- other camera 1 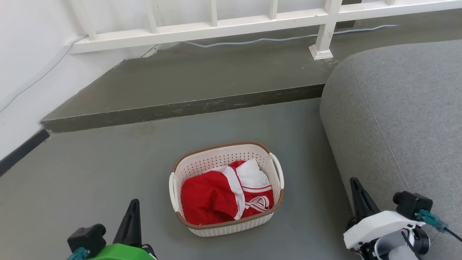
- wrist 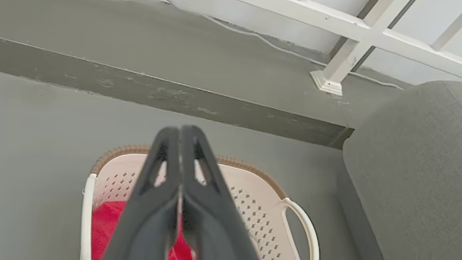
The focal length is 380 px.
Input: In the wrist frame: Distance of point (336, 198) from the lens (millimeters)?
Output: 828 millimeters
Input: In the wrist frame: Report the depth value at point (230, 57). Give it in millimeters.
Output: 906 millimeters
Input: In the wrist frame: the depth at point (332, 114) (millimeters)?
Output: 925 millimeters
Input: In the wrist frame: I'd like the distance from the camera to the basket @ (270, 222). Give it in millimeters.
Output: 559 millimeters
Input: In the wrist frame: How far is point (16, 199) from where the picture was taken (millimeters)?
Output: 497 millimeters
